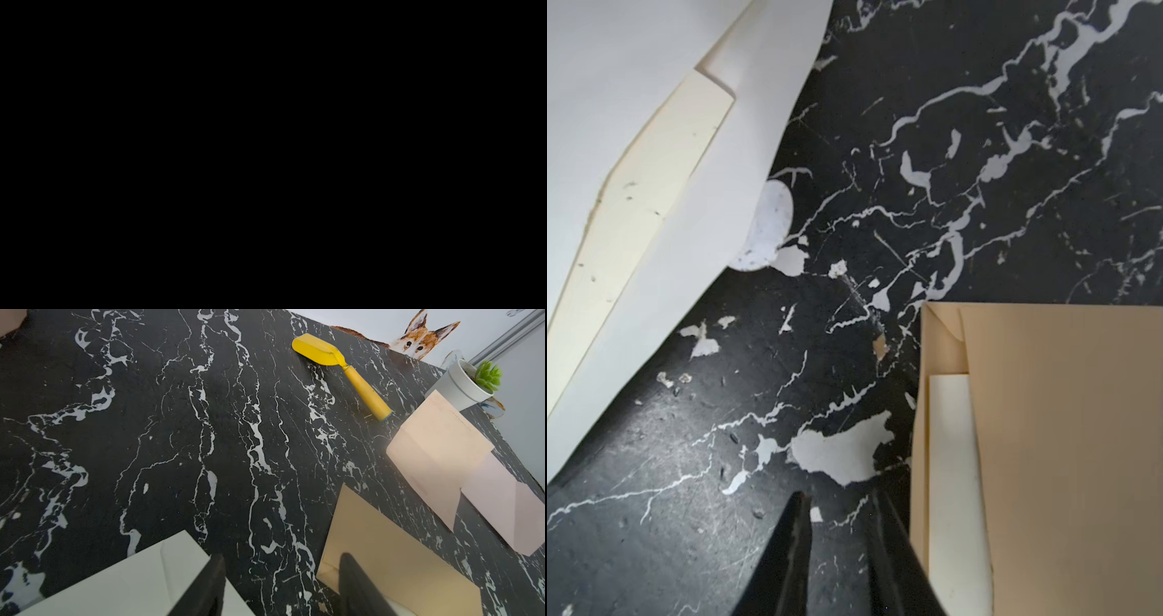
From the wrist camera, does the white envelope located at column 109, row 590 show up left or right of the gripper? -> Left
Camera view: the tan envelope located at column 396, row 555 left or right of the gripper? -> Right
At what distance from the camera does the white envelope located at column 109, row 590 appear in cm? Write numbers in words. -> Fourteen centimetres
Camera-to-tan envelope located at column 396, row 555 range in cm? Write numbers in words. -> Twenty-six centimetres
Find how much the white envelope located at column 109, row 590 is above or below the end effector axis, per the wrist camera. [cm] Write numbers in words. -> Down: six centimetres
